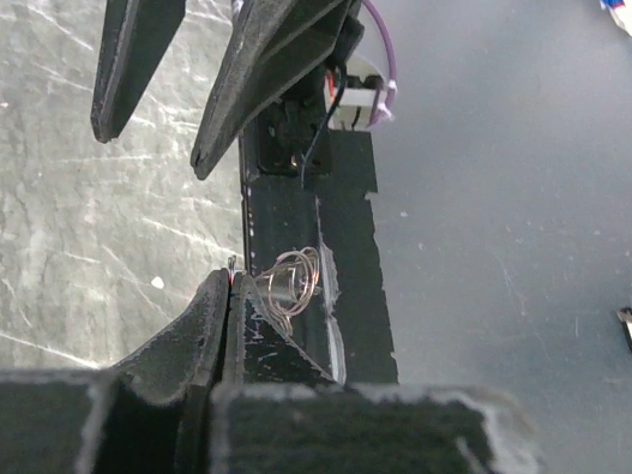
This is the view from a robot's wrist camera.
Input: I need to know if the point at (423,4) is closer than 1000 mm to the camera. Reply YES or NO.
Output: YES.
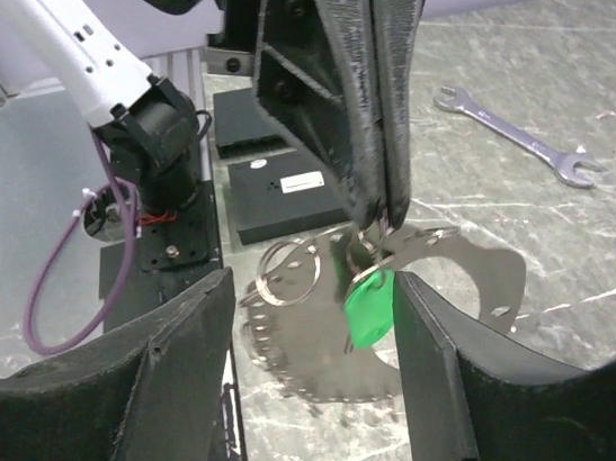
Input: I need to know if the point at (389,161) is closer than 200 mm to the camera. Reply YES or NO.
Output: YES.
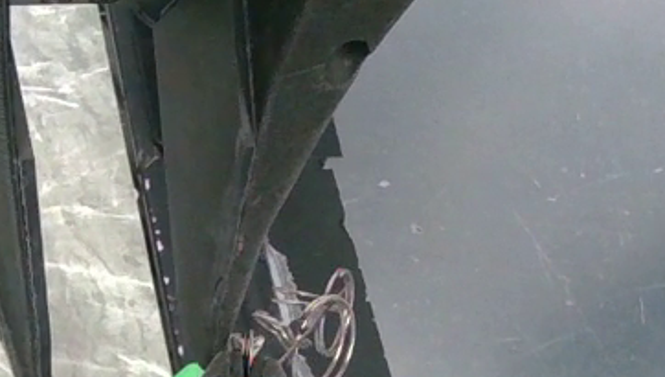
Input: I need to know if the point at (337,79) is closer than 280 mm to the camera. Reply YES or NO.
Output: YES.
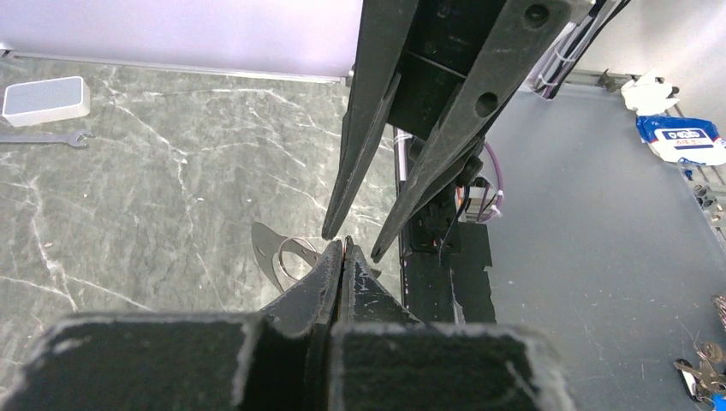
Input: I need to know if the point at (158,182) is closer than 300 mm to the camera. Reply YES or NO.
Output: NO.
